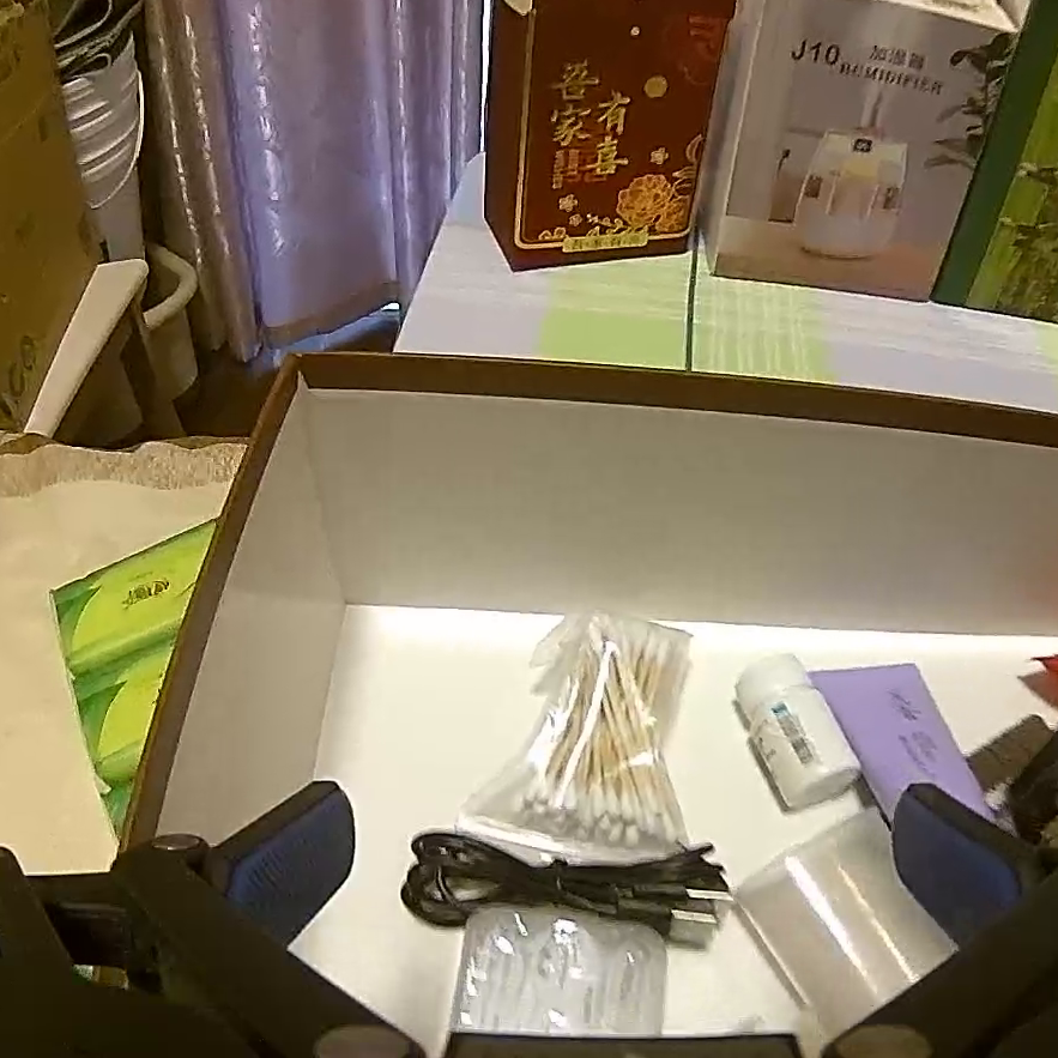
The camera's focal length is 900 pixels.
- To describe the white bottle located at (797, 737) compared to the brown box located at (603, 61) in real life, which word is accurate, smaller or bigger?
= smaller
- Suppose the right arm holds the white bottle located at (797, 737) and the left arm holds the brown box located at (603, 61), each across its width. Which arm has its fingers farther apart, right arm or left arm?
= left arm
